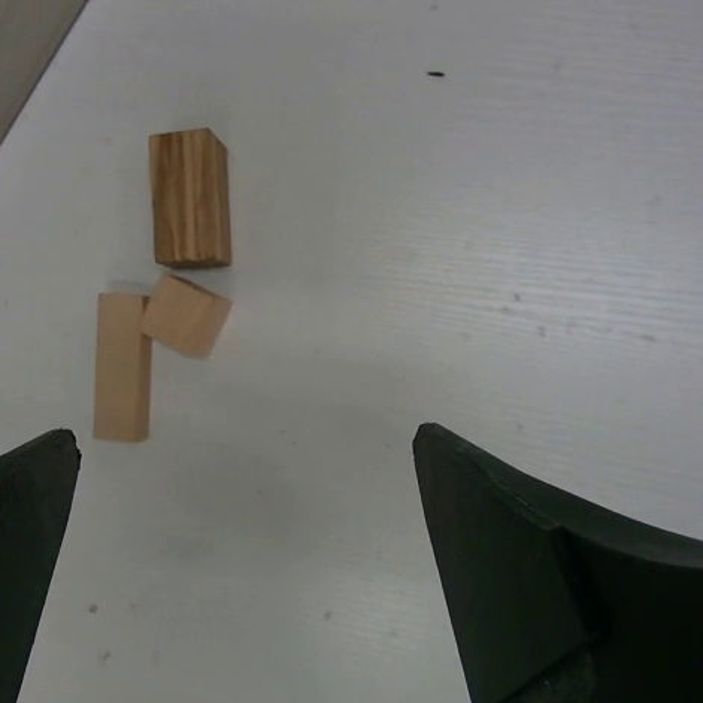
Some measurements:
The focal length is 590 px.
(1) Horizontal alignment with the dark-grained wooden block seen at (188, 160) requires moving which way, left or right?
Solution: left
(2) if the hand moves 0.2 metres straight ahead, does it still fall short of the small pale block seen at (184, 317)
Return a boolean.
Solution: false
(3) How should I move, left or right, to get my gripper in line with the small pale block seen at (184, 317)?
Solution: left
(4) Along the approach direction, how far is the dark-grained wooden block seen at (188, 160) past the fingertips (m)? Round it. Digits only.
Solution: 0.16
